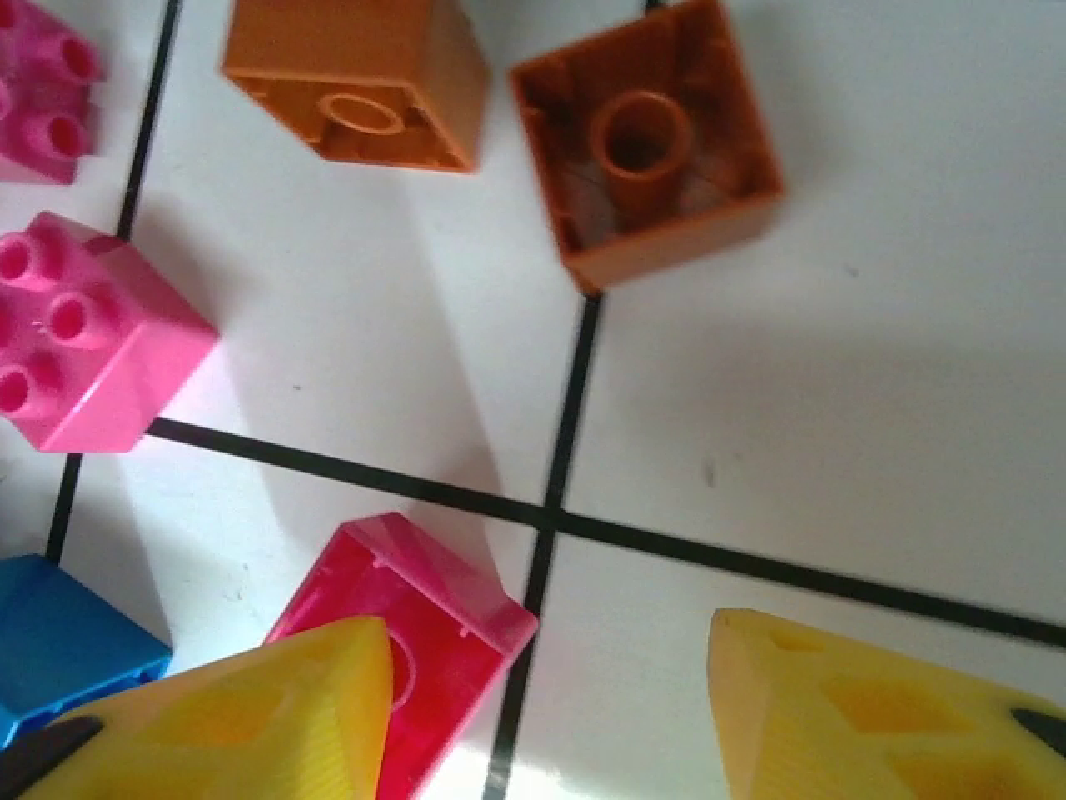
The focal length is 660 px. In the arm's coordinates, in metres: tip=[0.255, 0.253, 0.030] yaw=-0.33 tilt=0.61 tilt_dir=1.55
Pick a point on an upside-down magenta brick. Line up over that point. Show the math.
Upside-down magenta brick: at (418, 634)
Spot straight below the gripper: (570, 621)
Error right in the picture: about -0.019 m
Error up in the picture: about 0.002 m
Picture right, in the arm's axes = (cos(yaw), sin(yaw)) = (cos(-0.33), sin(-0.33)) = (0.946, -0.324)
Picture up, in the arm's axes = (-sin(yaw), cos(yaw)) = (0.324, 0.946)
Move = error right * picture right + error up * picture up = -0.019 * (0.946, -0.324) + 0.002 * (0.324, 0.946) = (-0.017, 0.008) m
Goal = tip + move = (0.255, 0.253) + (-0.017, 0.008) = (0.238, 0.261) m
Length of the move = sqrt((-0.017)^2 + 0.008^2) = 0.019 m
Lined up before moving (within 0.02 m)? 0.019 < 0.02, so yes
